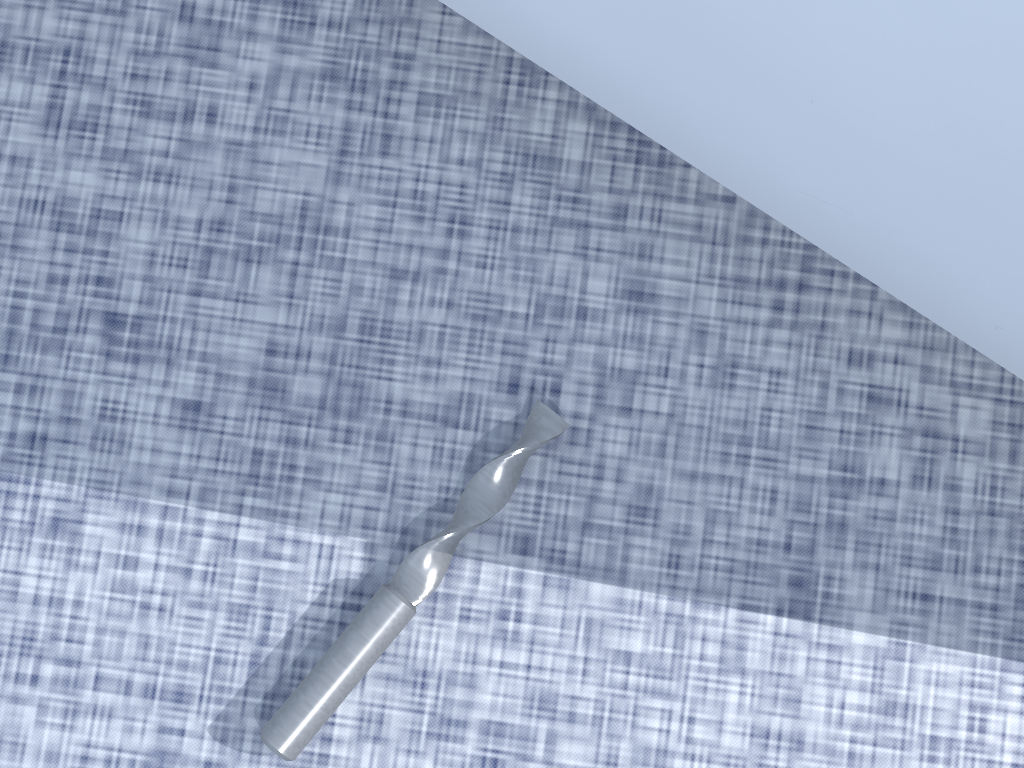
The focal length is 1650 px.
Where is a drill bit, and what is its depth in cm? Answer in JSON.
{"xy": [402, 595], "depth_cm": 33.8}
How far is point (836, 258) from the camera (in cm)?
35.7
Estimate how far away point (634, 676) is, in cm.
34.3
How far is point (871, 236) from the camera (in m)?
0.332
